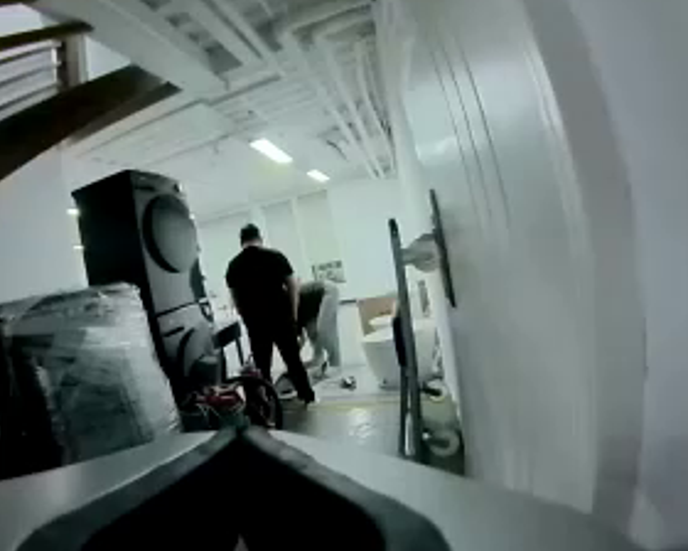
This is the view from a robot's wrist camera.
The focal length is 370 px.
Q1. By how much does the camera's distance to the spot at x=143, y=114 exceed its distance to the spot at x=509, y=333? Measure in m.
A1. 1.83

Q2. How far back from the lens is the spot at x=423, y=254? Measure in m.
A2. 1.43

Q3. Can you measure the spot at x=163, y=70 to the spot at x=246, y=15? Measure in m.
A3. 0.62

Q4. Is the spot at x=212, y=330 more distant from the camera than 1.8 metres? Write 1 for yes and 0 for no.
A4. 1

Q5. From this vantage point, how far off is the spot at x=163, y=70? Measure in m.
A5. 1.88

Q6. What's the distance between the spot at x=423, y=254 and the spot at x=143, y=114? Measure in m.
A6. 2.31

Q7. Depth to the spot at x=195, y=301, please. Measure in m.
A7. 2.18

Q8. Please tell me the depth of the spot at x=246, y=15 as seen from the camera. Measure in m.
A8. 1.88

